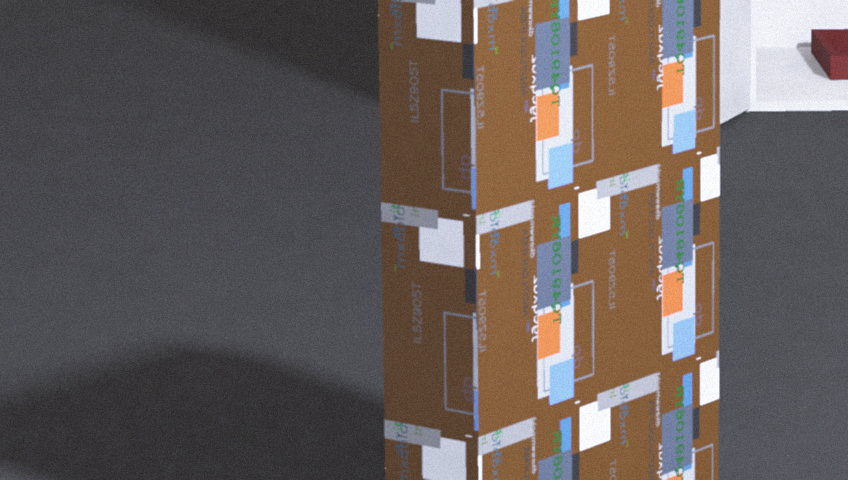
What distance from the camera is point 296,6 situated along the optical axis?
3.49 meters

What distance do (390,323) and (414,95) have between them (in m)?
0.11

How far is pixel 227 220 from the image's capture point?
2560 mm

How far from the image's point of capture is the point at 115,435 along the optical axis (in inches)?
79.50

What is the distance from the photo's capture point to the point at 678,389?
1.81 m

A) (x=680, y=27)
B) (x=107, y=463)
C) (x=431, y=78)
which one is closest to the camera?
(x=431, y=78)

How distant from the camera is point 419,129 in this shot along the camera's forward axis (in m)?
1.67

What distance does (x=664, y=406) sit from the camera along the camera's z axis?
1803 millimetres

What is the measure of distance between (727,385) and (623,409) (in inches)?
13.40

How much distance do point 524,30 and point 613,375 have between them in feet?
0.61

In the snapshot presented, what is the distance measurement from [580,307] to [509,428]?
0.07 metres

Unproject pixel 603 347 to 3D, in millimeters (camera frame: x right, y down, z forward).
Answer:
(83, 50, 1755)

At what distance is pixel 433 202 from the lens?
1.68 meters

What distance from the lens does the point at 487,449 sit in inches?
66.58

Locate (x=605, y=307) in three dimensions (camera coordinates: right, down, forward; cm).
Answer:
(8.4, 3.1, 175.3)

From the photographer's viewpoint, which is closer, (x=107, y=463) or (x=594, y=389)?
(x=594, y=389)

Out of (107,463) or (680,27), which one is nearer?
(680,27)

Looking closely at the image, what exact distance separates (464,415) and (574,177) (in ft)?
0.40

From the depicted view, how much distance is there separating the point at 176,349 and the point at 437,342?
1.763 ft

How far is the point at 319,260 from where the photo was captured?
2.43 meters

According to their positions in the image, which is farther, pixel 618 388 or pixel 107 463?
pixel 107 463

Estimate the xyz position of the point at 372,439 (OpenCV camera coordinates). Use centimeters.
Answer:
(-2.7, 10.6, 200.5)

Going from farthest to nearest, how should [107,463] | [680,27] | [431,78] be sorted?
[107,463] > [680,27] > [431,78]
